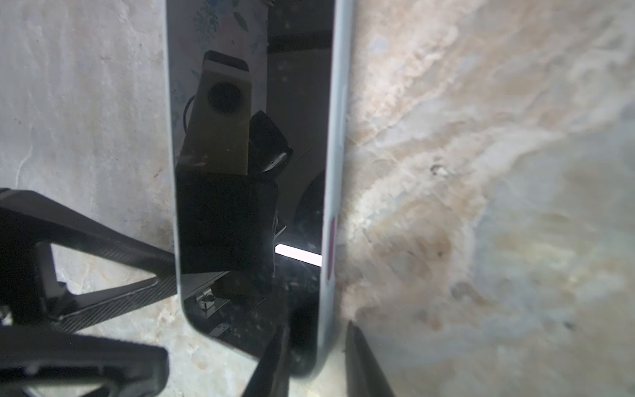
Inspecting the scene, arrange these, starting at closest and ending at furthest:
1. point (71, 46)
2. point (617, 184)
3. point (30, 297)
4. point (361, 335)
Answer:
point (617, 184) → point (361, 335) → point (30, 297) → point (71, 46)

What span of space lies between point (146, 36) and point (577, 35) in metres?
0.157

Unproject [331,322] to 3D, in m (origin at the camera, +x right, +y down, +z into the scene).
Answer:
(0.005, 0.044, 0.101)

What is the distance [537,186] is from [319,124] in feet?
0.211

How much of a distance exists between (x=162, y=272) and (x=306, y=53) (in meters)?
0.112

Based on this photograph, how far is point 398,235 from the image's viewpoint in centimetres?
8.7

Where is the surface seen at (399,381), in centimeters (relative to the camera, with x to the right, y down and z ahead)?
(2.9, 6.1, 9.5)

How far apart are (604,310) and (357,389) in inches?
2.64

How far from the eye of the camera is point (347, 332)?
0.088 metres

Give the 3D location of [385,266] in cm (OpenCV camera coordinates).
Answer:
(2.3, 2.2, 9.0)

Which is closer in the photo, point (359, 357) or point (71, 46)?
point (359, 357)

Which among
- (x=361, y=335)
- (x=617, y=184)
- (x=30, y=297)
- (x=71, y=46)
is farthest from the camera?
(x=71, y=46)

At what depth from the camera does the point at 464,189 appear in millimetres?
76

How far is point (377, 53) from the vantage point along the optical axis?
3.16 inches

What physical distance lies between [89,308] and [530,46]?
0.624 ft

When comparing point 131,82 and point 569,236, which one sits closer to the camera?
point 569,236

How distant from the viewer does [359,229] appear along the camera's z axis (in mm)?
92

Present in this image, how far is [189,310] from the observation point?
12.2 centimetres

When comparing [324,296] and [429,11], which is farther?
[324,296]

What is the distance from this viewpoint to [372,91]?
8.3 cm

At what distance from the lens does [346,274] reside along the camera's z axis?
0.097 meters

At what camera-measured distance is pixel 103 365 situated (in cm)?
7.6

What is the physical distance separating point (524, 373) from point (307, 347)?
6.9 centimetres
